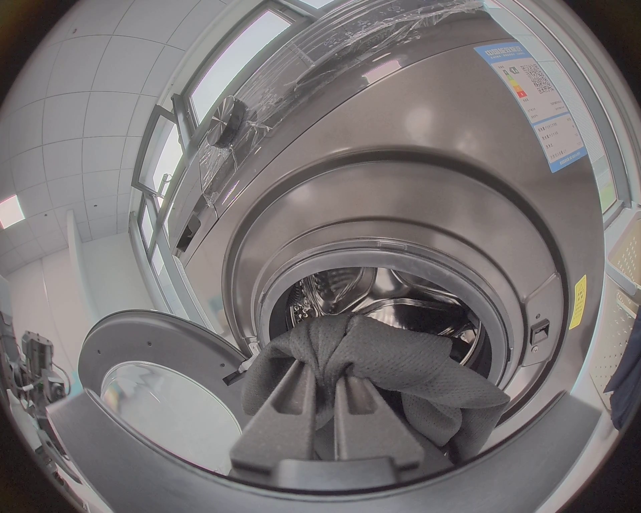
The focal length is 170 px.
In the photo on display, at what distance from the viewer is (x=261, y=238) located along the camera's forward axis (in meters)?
0.190

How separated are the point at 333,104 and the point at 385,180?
0.073 metres

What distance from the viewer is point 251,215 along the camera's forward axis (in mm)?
179

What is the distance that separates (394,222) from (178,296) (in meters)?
2.767

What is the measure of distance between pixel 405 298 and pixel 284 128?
436 mm

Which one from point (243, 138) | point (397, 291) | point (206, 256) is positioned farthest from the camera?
point (397, 291)

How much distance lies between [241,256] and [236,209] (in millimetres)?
62

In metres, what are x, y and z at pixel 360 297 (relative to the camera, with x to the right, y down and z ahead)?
(0.110, 0.113, 0.466)

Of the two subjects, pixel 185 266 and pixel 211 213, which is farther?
pixel 185 266

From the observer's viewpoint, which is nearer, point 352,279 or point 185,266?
point 185,266

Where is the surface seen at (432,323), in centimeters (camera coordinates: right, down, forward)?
(31.4, 18.8, 41.8)

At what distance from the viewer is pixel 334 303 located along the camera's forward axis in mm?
525

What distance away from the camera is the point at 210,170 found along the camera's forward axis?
0.575 feet

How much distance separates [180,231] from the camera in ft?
0.796

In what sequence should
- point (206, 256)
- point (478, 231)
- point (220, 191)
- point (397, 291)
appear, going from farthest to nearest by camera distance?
1. point (397, 291)
2. point (206, 256)
3. point (220, 191)
4. point (478, 231)

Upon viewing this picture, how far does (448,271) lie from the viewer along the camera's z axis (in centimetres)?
11.2

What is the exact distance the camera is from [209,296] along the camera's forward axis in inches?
10.75

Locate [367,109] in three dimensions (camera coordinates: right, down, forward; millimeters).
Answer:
(34, -106, 100)

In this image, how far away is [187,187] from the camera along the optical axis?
21.8 cm

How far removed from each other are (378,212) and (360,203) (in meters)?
0.016

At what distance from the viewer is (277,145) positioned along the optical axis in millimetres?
136

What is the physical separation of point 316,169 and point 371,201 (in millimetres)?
52

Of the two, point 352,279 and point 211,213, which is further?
point 352,279
